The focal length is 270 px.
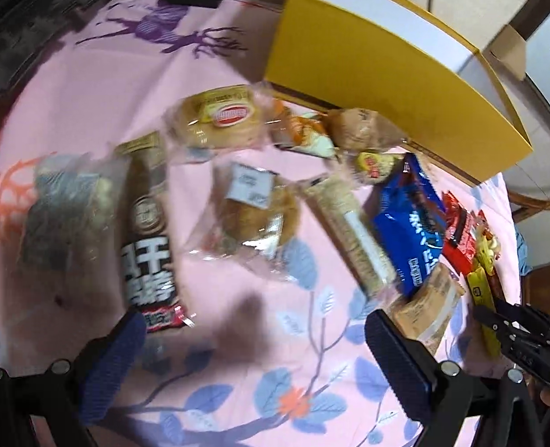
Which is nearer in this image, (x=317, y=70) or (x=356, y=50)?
(x=356, y=50)

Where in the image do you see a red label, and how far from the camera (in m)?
(220, 119), 0.189 m

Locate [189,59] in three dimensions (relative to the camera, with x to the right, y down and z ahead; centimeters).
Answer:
(-9.2, -18.6, 25.1)

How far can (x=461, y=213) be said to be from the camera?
0.25m

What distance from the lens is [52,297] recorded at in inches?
5.60

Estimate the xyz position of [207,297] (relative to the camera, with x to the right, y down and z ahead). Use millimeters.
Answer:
(-47, 51, 179)

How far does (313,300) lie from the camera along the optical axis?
0.20 m

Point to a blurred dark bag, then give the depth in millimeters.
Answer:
(66, 214), 140 millimeters

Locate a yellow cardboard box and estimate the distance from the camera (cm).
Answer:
[378,86], 21.9 cm

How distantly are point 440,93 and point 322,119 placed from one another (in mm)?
123

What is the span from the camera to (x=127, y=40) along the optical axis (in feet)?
0.81

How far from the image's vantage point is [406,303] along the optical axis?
0.699 ft

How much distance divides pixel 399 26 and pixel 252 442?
1.802 ft

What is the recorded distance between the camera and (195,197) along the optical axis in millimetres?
202

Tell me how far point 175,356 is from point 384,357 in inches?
5.32

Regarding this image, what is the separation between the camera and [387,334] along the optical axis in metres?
0.09

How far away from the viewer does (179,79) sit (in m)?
0.24

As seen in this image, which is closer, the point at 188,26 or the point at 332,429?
the point at 332,429

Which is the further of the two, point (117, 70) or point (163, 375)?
point (117, 70)

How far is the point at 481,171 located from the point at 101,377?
1.358 ft
